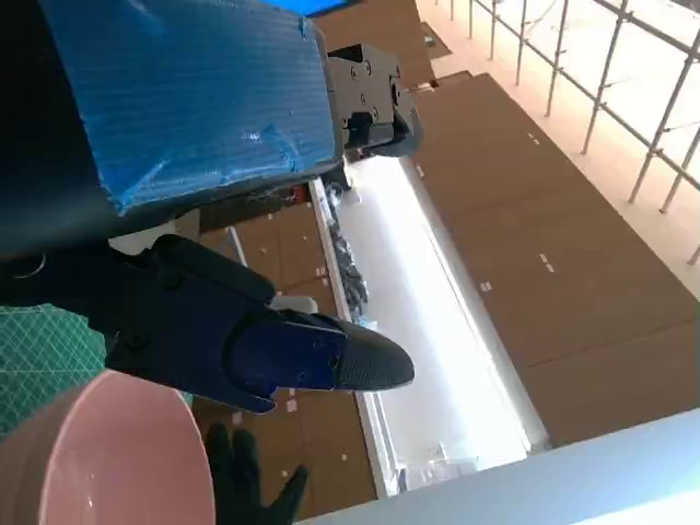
> How far off is the bowl at <104, 453> from whoever took this picture? A rough figure will do.
0.3 m
> How far off is the surface at <463, 366> from whoever took this picture?
A. 2.2 m
B. 0.6 m
C. 1.2 m
A
> How far off is the surface at <456, 105> from whoever took this picture?
A. 1.5 m
B. 3.1 m
B
> How far off is the surface at <443, 334> from whoever took this picture?
A. 1.2 m
B. 0.6 m
C. 4.9 m
D. 2.4 m
D
> How far off is the surface at <391, 416> from whoever took this picture?
A. 1.5 m
B. 2.2 m
C. 3.2 m
B
> How far off is the surface at <642, 112> from whoever took this picture?
A. 9.9 m
B. 2.8 m
C. 5.3 m
B
> I'm trying to tell which is farther from the camera, the surface at <22, 404> or the surface at <541, 86>.
A. the surface at <541, 86>
B. the surface at <22, 404>
A
